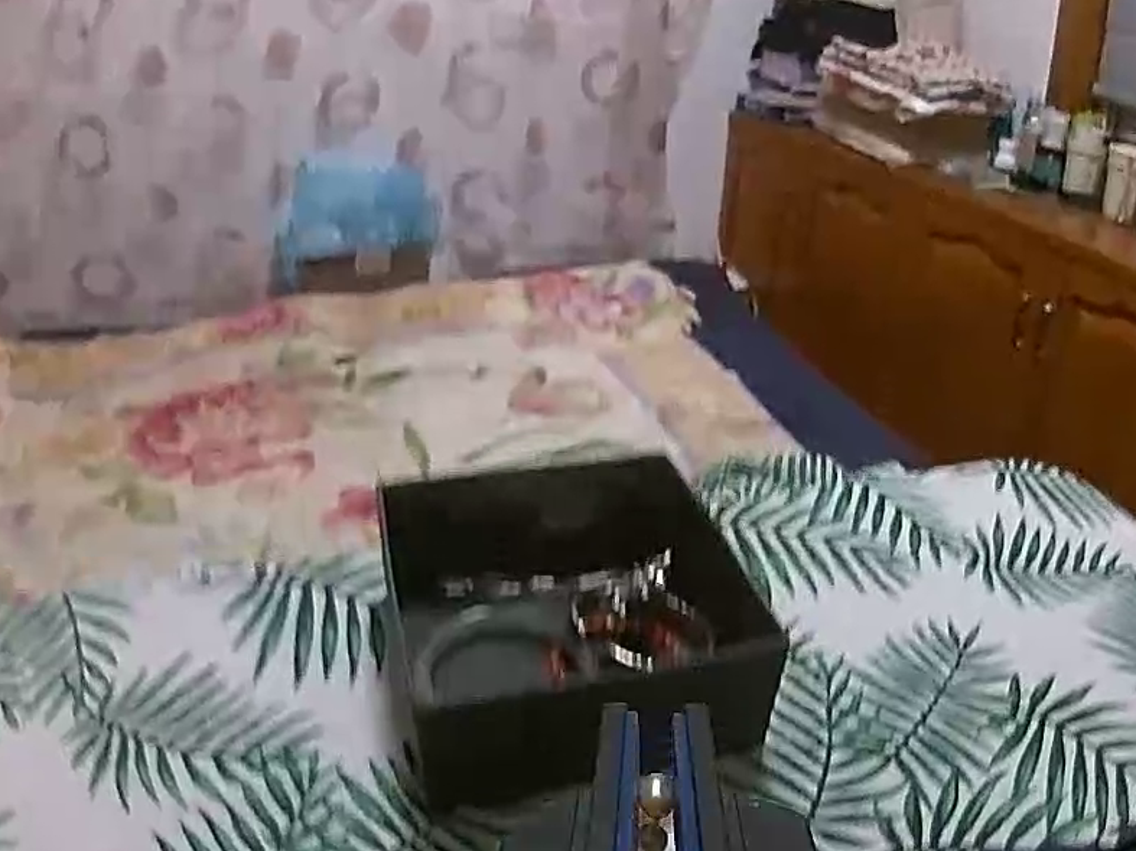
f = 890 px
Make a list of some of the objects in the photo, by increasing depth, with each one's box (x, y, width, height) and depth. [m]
1. silver bracelet: [439, 548, 234, 55]; 0.351 m
2. black box: [380, 456, 408, 352]; 0.384 m
3. blue plastic bag: [276, 146, 163, 141]; 1.882 m

